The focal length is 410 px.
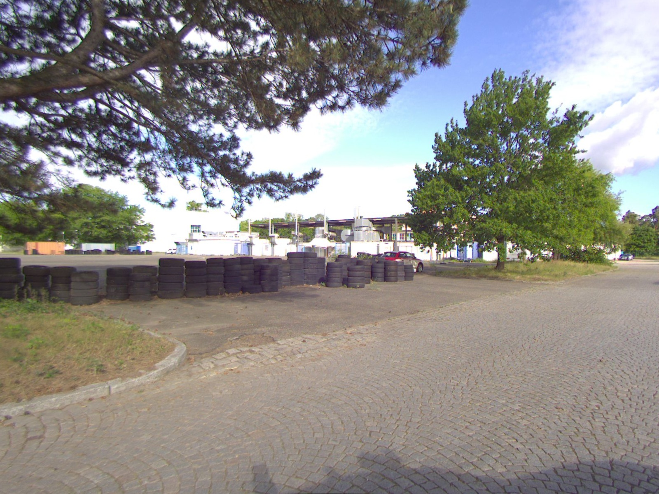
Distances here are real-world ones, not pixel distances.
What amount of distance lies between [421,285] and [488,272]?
30.4ft

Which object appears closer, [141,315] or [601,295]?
[141,315]

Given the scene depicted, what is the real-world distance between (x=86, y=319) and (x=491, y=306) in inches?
374

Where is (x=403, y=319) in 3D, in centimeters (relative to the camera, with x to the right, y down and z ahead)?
(163, 153, 891)

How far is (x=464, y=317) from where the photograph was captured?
29.8ft

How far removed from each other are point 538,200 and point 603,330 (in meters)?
14.7

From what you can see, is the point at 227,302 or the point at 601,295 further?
the point at 601,295

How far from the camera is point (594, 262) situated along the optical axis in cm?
3753

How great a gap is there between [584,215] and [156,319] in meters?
39.2

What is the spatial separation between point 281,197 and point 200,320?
319 cm

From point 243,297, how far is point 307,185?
12.7 feet

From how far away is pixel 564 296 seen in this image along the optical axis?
13090 mm

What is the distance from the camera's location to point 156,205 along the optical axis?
8.14 metres

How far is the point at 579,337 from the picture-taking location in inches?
276

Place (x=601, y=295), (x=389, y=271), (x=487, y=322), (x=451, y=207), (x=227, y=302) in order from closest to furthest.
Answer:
1. (x=487, y=322)
2. (x=227, y=302)
3. (x=601, y=295)
4. (x=389, y=271)
5. (x=451, y=207)

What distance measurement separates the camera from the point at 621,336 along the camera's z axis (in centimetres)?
690

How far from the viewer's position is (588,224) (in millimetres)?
35707

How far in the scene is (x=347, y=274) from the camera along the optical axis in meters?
15.5

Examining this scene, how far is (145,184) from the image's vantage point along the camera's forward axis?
26.7ft

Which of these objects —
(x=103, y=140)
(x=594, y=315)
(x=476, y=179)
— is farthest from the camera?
(x=476, y=179)

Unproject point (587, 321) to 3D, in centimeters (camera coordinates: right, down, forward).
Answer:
(542, 150, 847)

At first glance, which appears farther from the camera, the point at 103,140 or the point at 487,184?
the point at 487,184

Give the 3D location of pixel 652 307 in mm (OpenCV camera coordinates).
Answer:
(8523, 1530, 10642)
